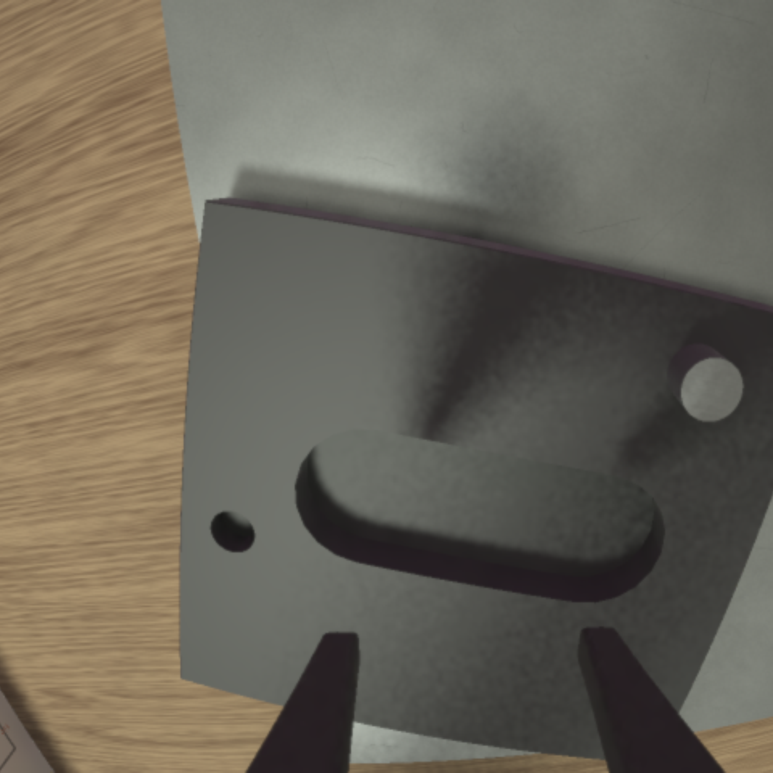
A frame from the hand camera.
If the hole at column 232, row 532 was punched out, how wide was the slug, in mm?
14 mm

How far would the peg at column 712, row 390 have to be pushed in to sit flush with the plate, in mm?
14 mm

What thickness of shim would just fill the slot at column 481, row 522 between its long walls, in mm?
40 mm

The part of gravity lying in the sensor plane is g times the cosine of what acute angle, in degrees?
71 degrees

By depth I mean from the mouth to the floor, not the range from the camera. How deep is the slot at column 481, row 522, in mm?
14 mm

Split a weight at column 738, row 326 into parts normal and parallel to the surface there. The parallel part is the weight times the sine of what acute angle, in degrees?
0 degrees

